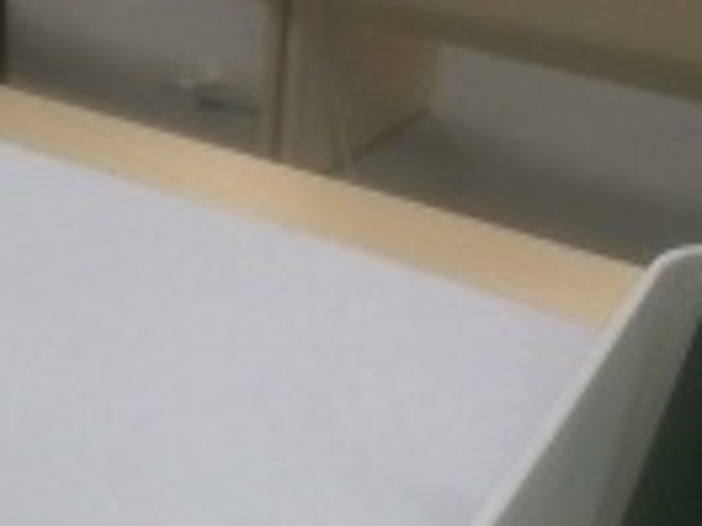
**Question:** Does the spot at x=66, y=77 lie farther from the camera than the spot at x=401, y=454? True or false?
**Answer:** true

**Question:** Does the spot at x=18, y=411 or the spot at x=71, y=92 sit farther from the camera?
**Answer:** the spot at x=71, y=92

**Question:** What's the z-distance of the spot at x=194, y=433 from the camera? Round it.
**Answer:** 0.36 meters

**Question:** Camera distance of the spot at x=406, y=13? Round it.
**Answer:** 1.79 meters

